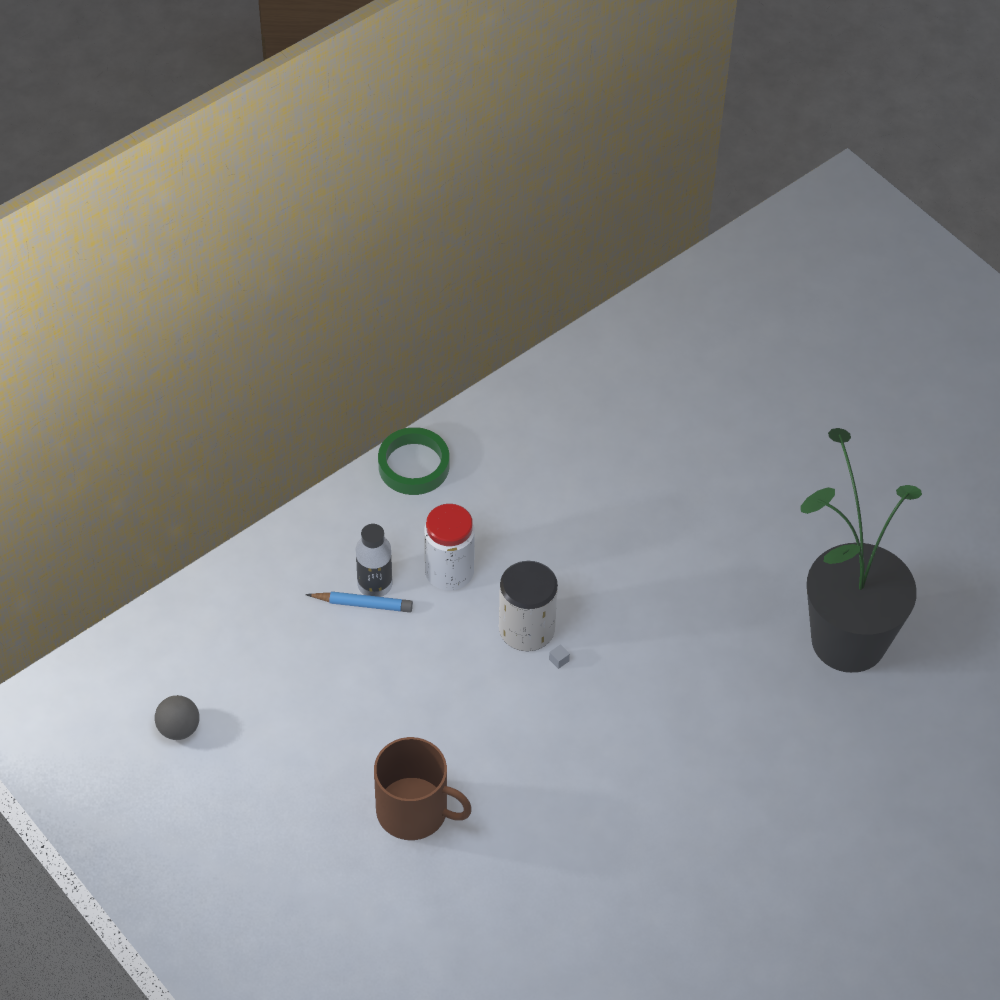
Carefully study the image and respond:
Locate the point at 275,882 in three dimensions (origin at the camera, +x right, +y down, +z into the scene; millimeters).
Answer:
(-275, 469, 3062)

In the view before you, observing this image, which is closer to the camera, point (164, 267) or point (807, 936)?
point (807, 936)

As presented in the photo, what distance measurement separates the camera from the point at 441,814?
121.57 inches

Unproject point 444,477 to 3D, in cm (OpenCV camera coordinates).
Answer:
(-7.6, -3.1, 341.1)

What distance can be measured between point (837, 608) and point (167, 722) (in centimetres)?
85.6

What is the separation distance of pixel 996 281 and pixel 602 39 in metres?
0.676

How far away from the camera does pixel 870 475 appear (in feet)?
11.267

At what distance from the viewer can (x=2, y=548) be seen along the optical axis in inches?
138.44

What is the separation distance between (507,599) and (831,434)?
1.510 ft

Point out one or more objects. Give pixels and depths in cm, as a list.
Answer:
- bottle [374,562]: 323.8 cm
- marker [364,601]: 328.4 cm

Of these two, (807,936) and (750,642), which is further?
(750,642)

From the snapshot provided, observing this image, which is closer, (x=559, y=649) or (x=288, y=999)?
(x=288, y=999)

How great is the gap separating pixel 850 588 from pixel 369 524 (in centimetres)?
62.2

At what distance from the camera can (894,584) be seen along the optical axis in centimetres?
317.9

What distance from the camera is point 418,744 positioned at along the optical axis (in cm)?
307.4

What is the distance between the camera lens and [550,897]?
10.027ft

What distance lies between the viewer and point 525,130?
369.1cm

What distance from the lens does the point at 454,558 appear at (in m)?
3.246
